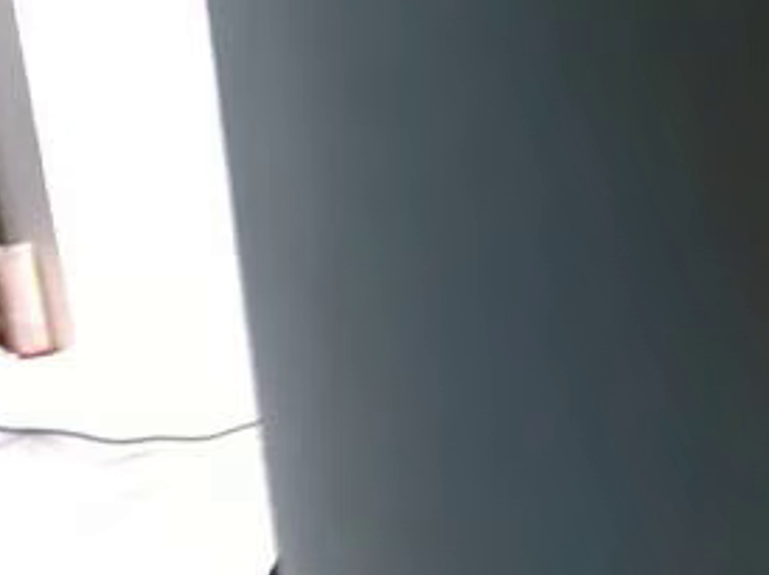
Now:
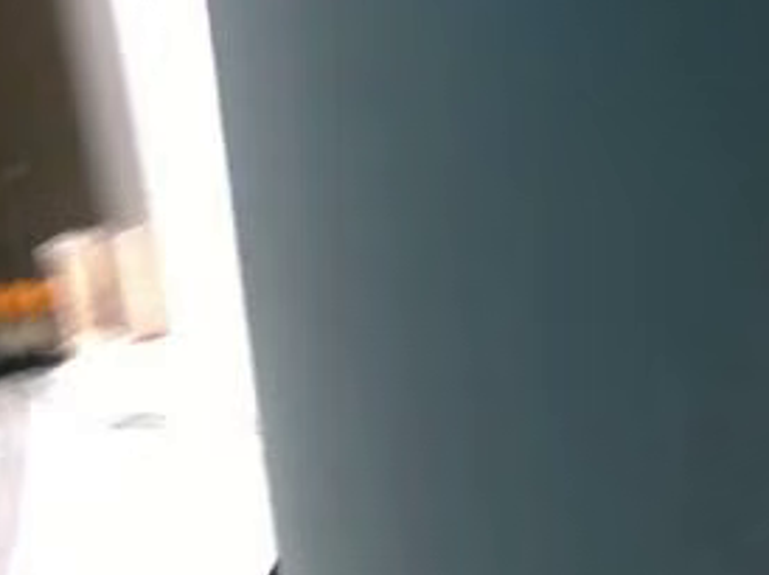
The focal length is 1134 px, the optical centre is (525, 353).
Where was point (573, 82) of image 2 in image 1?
out of view
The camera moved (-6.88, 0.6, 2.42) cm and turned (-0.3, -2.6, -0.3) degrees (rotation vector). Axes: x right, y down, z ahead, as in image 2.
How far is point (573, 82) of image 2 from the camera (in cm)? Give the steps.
Match in image 1: out of view, so can't triangulate
Depth by eye ≈ 4.3 cm
